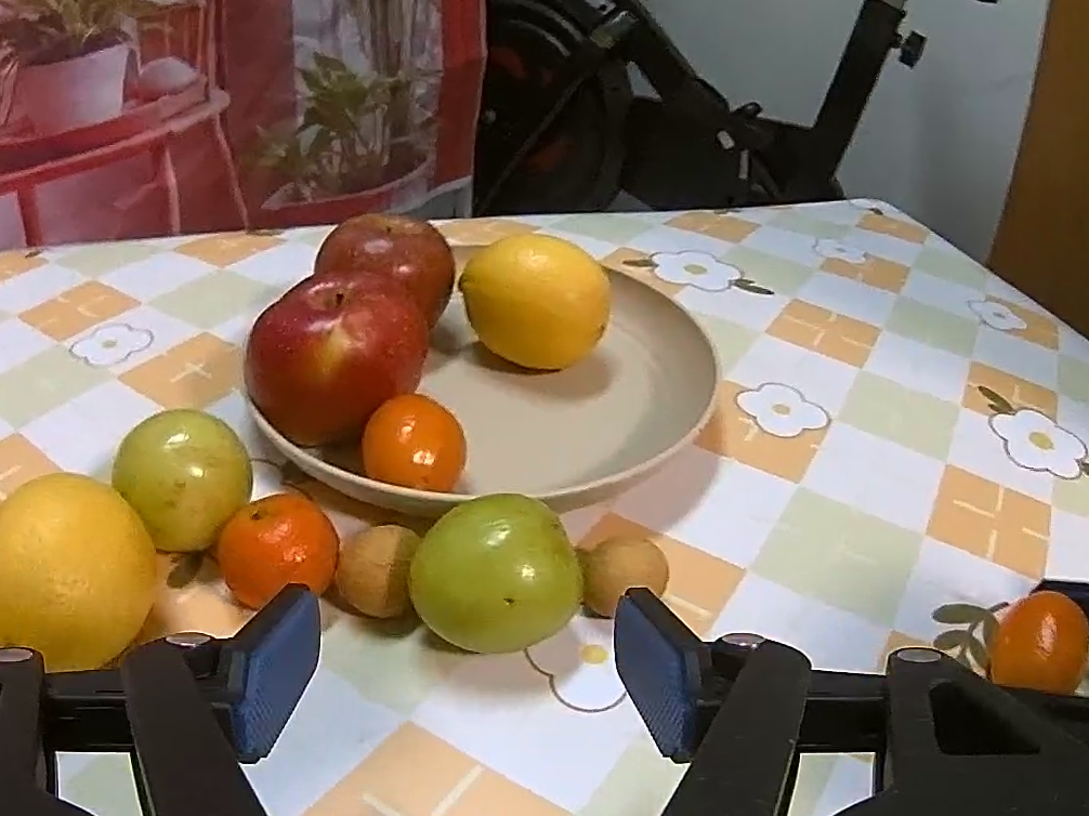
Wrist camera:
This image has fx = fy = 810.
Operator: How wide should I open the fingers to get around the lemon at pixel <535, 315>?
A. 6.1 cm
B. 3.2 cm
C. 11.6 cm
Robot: A. 6.1 cm
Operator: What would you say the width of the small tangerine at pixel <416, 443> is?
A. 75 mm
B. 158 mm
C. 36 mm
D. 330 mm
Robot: C. 36 mm
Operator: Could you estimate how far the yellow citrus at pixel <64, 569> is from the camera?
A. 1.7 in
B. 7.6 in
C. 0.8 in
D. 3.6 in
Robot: B. 7.6 in
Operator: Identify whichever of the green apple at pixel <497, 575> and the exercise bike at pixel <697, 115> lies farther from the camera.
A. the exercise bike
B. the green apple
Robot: A. the exercise bike
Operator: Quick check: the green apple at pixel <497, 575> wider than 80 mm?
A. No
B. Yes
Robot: A. No
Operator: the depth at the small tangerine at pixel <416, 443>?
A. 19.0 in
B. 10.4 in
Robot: B. 10.4 in
